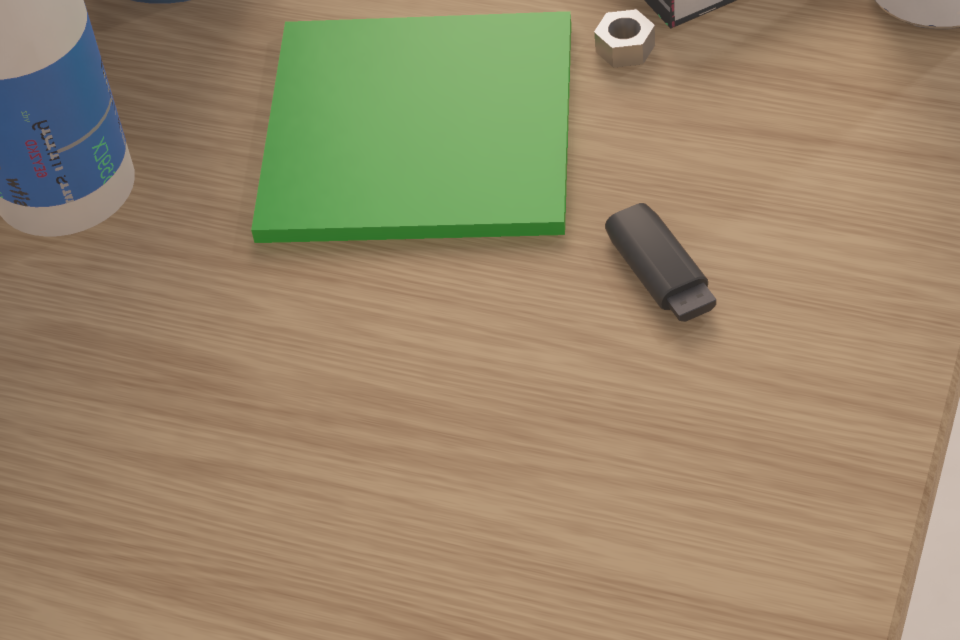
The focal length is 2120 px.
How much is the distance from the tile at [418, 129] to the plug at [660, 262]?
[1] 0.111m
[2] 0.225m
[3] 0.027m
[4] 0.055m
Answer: [1]
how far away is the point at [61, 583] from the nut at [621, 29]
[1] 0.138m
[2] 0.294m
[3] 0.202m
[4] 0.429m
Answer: [2]
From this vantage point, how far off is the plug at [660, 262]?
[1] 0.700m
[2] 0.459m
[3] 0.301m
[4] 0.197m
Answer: [1]
